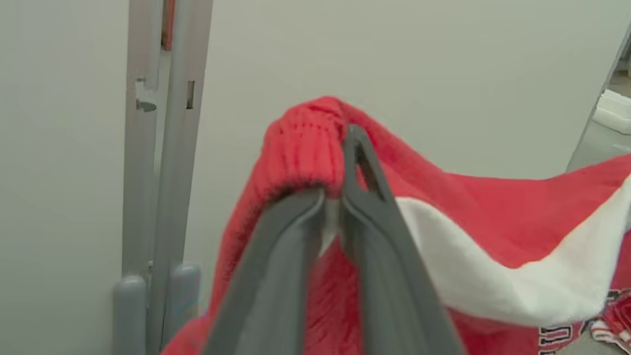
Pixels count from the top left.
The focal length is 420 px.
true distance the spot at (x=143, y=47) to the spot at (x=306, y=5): 18.6 centimeters
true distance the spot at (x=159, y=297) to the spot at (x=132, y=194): 16.6 centimeters
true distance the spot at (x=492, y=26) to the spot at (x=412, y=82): 16.6 centimeters
